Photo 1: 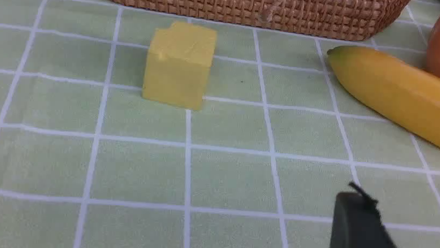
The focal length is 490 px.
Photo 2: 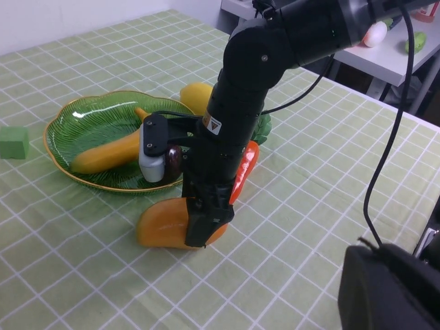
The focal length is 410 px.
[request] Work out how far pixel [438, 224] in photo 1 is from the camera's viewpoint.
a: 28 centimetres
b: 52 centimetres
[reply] a
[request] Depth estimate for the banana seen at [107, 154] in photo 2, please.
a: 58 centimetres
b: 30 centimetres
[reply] a
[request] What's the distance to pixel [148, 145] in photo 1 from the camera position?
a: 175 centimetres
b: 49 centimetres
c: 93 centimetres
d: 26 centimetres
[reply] d
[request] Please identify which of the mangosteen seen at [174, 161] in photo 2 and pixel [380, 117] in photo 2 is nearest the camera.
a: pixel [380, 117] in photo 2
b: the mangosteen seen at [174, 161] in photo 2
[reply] b
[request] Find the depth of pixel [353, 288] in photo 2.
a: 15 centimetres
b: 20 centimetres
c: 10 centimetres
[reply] c
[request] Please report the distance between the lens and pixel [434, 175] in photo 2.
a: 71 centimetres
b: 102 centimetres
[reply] a
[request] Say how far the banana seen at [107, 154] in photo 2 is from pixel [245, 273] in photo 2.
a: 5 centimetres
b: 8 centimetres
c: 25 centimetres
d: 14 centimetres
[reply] c
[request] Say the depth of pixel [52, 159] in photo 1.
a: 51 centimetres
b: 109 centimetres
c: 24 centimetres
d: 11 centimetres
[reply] c
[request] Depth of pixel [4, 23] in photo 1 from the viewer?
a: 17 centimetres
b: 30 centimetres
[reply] b
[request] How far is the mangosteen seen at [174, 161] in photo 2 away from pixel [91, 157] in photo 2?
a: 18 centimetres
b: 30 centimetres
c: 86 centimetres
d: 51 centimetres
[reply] a
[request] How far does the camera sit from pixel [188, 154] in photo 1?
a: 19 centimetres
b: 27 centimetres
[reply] b
